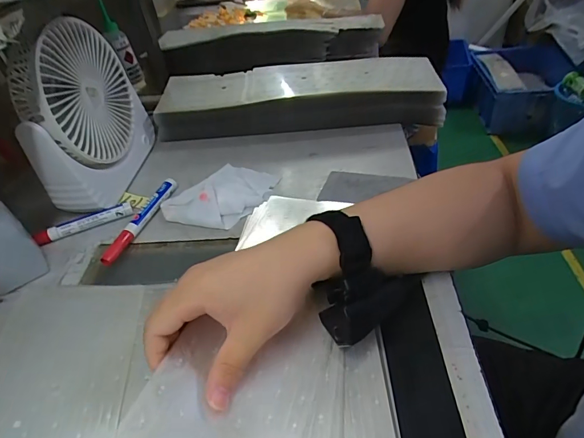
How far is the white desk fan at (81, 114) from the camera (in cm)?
48.6
